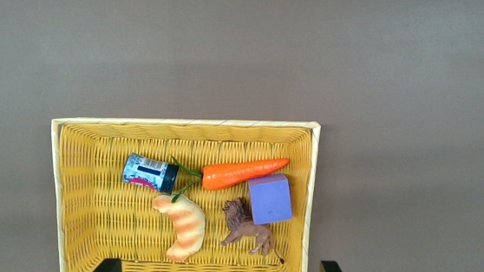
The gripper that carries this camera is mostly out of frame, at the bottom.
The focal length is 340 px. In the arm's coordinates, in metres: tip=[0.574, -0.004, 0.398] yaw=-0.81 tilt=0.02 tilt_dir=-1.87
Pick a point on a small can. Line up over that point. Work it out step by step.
Small can: at (148, 172)
Where the gripper would land: (235, 151)
Offset right in the image ≈ -0.132 m
Offset up in the image ≈ -0.025 m
Image right, in the arm's axes = (cos(yaw), sin(yaw)) = (cos(-0.81), sin(-0.81)) = (0.689, -0.724)
Image up, in the arm's axes = (-sin(yaw), cos(yaw)) = (0.724, 0.689)
Move = offset right × image right + offset up × image up = -0.132 × (0.689, -0.724) + (-0.025) × (0.724, 0.689) = (-0.109, 0.078) m
New position = tip + move = (0.574, -0.004) + (-0.109, 0.078) = (0.465, 0.074) m
Length of the move = √((-0.109)² + 0.078²) = 0.134 m
Lined up already (within 0.02 m)? 0.134 ≥ 0.02, so no
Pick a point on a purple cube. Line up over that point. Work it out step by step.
Purple cube: at (270, 198)
Where the gripper would land: (235, 151)
Offset right in the image ≈ 0.051 m
Offset up in the image ≈ -0.065 m
Image right, in the arm's axes = (cos(yaw), sin(yaw)) = (cos(-0.81), sin(-0.81)) = (0.689, -0.724)
Image up, in the arm's axes = (-sin(yaw), cos(yaw)) = (0.724, 0.689)
Move = offset right × image right + offset up × image up = 0.051 × (0.689, -0.724) + (-0.065) × (0.724, 0.689) = (-0.012, -0.082) m
New position = tip + move = (0.574, -0.004) + (-0.012, -0.082) = (0.562, -0.086) m
Length of the move = √((-0.012)² + (-0.082)²) = 0.083 m
Lined up already (within 0.02 m)? 0.083 ≥ 0.02, so no
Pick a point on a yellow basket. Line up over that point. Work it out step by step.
Yellow basket: at (185, 123)
Where the gripper would land: (235, 151)
Offset right in the image ≈ -0.071 m
Offset up in the image ≈ 0.051 m
Image right, in the arm's axes = (cos(yaw), sin(yaw)) = (cos(-0.81), sin(-0.81)) = (0.689, -0.724)
Image up, in the arm's axes = (-sin(yaw), cos(yaw)) = (0.724, 0.689)
Move = offset right × image right + offset up × image up = -0.071 × (0.689, -0.724) + 0.051 × (0.724, 0.689) = (-0.012, 0.087) m
New position = tip + move = (0.574, -0.004) + (-0.012, 0.087) = (0.562, 0.083) m
Length of the move = √((-0.012)² + 0.087²) = 0.088 m
Lined up already (within 0.02 m)? 0.088 ≥ 0.02, so no
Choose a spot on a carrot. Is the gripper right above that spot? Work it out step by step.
Carrot: at (240, 172)
Where the gripper would land: (235, 151)
Offset right in the image ≈ 0.007 m
Offset up in the image ≈ -0.030 m
Image right, in the arm's axes = (cos(yaw), sin(yaw)) = (cos(-0.81), sin(-0.81)) = (0.689, -0.724)
Image up, in the arm's axes = (-sin(yaw), cos(yaw)) = (0.724, 0.689)
Move = offset right × image right + offset up × image up = 0.007 × (0.689, -0.724) + (-0.030) × (0.724, 0.689) = (-0.017, -0.026) m
New position = tip + move = (0.574, -0.004) + (-0.017, -0.026) = (0.557, -0.030) m
Length of the move = √((-0.017)² + (-0.026)²) = 0.031 m
Lined up (within 0.02 m)? 0.031 ≥ 0.02, so no
